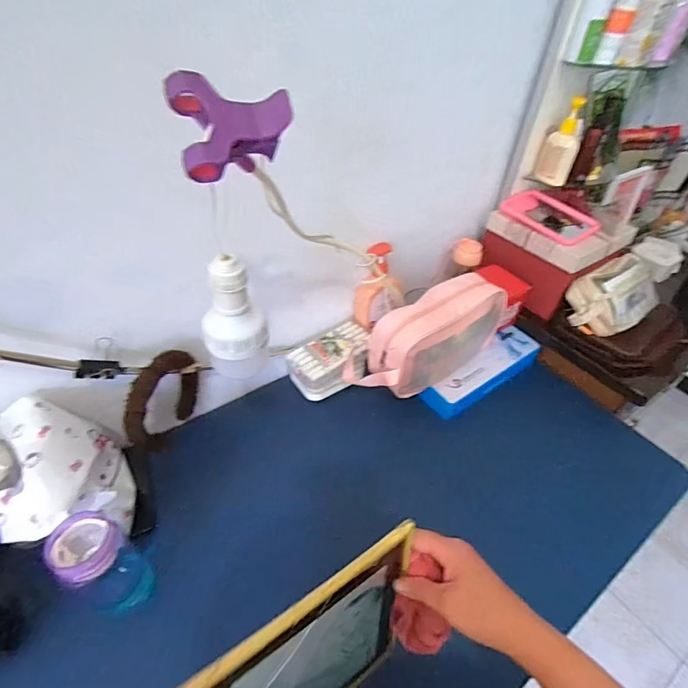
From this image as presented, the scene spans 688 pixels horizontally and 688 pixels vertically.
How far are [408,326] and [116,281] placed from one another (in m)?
0.497

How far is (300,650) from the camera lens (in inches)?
13.38

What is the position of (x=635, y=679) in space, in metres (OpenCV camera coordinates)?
(0.977, 1.121, 1.367)

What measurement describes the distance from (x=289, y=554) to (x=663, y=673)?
151.1 cm

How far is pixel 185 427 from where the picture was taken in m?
0.753

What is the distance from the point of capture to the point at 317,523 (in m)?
0.817

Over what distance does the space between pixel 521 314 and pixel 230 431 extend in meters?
0.697

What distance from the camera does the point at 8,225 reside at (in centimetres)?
59.7

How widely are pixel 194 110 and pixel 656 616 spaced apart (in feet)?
6.660

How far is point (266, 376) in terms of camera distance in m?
0.841

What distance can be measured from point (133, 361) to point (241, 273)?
352 mm

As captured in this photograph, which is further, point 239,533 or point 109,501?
point 239,533

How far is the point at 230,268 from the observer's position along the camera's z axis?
391 millimetres

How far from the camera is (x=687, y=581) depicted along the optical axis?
1.528 metres

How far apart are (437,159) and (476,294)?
322 mm

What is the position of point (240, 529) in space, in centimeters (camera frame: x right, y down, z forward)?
(-18.7, 33.5, 73.6)

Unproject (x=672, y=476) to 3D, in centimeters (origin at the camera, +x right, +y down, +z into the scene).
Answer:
(61.9, 25.0, 77.0)

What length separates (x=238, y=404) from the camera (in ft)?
2.675

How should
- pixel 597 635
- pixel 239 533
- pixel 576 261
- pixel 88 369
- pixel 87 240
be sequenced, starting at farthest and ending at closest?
pixel 597 635
pixel 576 261
pixel 239 533
pixel 87 240
pixel 88 369

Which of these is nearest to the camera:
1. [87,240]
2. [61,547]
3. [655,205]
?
[61,547]

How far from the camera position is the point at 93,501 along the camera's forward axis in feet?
1.842

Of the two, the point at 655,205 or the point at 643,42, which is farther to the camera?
the point at 655,205

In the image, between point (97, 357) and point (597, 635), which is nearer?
point (97, 357)
